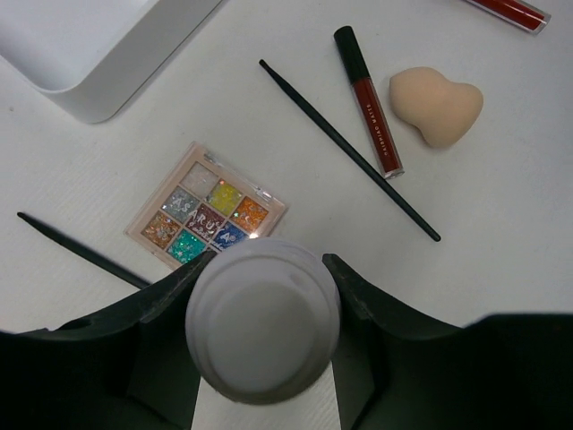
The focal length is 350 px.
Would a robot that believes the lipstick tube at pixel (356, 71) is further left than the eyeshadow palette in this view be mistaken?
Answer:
yes
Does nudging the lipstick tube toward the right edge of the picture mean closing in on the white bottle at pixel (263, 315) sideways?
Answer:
no
